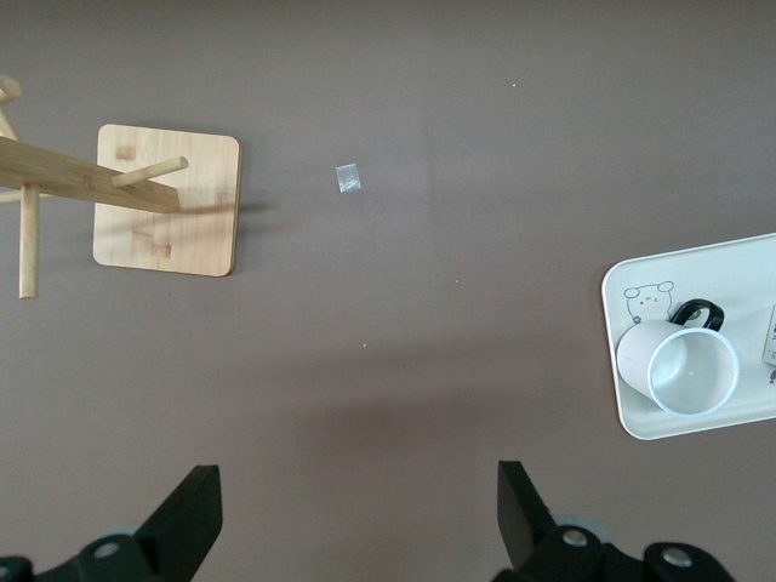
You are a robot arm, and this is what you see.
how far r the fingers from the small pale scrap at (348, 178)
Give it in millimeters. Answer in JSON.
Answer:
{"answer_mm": 426}
